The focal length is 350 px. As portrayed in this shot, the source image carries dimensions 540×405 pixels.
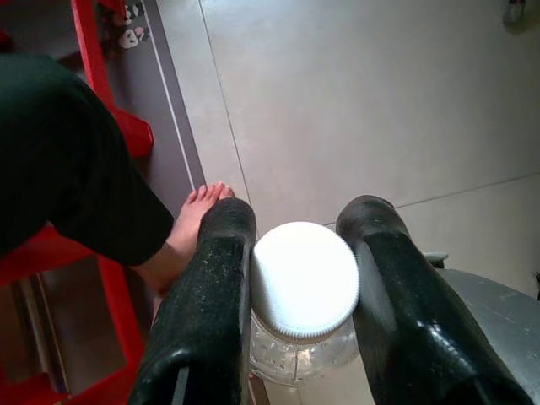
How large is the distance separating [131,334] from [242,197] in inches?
12.71

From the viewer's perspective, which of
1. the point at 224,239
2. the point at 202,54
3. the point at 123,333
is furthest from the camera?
the point at 202,54

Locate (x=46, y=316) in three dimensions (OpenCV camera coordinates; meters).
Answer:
(-0.525, 0.274, 0.794)

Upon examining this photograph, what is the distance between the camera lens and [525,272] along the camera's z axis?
576mm

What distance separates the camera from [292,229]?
0.085 metres

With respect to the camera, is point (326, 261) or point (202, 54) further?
point (202, 54)

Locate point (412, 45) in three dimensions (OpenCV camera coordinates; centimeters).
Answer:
(25.6, -28.1, 61.9)

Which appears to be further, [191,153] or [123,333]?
[191,153]

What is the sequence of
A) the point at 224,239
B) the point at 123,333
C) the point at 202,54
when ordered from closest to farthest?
the point at 224,239 < the point at 123,333 < the point at 202,54

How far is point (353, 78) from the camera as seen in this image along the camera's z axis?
25.16 inches

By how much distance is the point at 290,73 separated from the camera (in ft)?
2.185

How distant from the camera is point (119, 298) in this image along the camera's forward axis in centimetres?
60.2

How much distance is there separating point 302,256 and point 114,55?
2.735 ft

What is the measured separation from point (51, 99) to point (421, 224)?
1.894 feet

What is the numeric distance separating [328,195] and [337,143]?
0.327 ft

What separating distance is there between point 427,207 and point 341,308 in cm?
59.8

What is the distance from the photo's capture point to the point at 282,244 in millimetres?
83

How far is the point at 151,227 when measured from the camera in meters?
0.482

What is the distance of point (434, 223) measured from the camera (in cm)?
60.9

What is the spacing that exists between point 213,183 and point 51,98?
471 mm

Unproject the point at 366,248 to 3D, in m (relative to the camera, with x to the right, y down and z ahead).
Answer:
(0.021, 0.011, 0.076)

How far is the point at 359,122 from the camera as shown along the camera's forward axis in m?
0.636

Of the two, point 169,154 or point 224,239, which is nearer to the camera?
point 224,239
